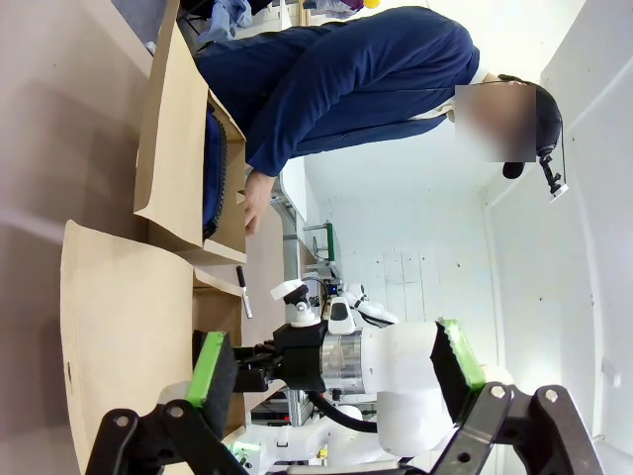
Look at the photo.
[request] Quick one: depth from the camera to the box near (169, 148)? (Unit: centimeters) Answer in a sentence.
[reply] The box near (169, 148) sits 35.0cm from the camera.
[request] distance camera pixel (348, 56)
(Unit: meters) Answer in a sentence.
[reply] Pixel (348, 56) lies at roughly 0.609m from the camera.
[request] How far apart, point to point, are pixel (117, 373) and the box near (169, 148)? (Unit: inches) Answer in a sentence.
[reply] A string stretched from pixel (117, 373) to the box near (169, 148) would measure 9.1in.
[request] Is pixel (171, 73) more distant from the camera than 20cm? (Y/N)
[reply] Y
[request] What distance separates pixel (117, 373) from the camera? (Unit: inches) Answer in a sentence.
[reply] The camera sees pixel (117, 373) at a depth of 10.2in.
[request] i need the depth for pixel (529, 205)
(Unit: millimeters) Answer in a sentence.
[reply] Pixel (529, 205) sits 3164mm from the camera.
